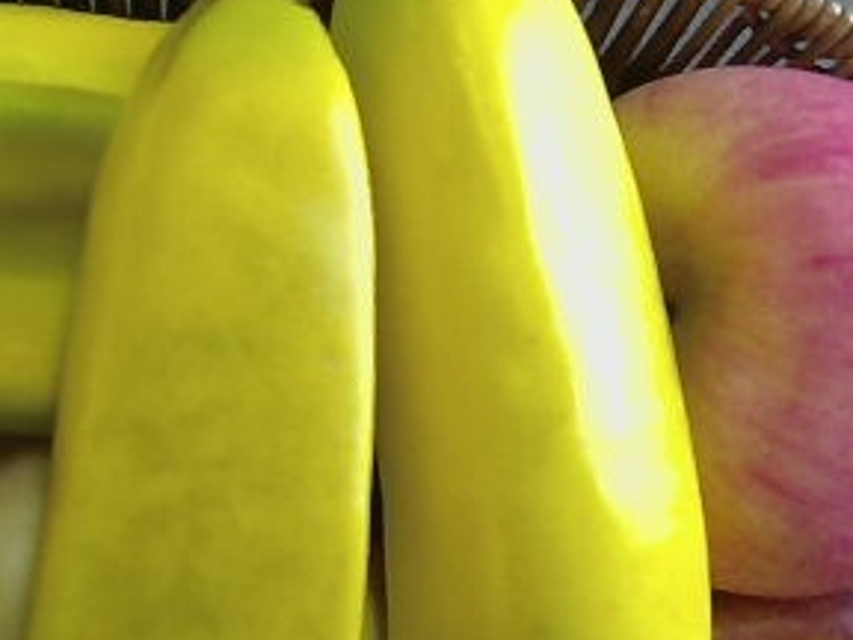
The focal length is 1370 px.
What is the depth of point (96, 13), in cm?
23.0
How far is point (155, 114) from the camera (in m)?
0.164
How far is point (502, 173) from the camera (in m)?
0.176
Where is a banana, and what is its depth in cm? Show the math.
Pixel: (193, 626)
Edge pixels: (55, 454), (369, 498)
Size in the image = sqrt((369 - 55)**2 + (498 - 454)**2) = 317 px
Real size ~ 3.6 cm
Depth = focal length * real size / size in the image = 1370 * 3.6 / 317 = 15.6 cm
